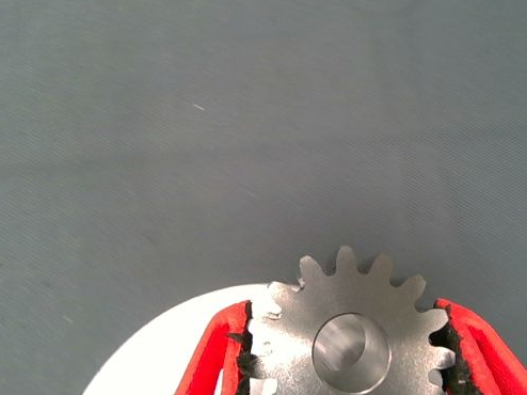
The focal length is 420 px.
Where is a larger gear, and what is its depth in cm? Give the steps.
Pixel: (350, 356)
Edge pixels: (255, 362), (447, 349)
Size in pixels = sqrt((447 - 255)^2 + (362 - 349)^2) = 192 px
Physical size ≈ 3.7 cm
Distance = focal length * physical size / size in pixels = 420 * 3.7 / 192 = 8.1 cm
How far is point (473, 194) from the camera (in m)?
0.163
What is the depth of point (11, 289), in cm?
14.4
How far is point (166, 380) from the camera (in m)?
0.135
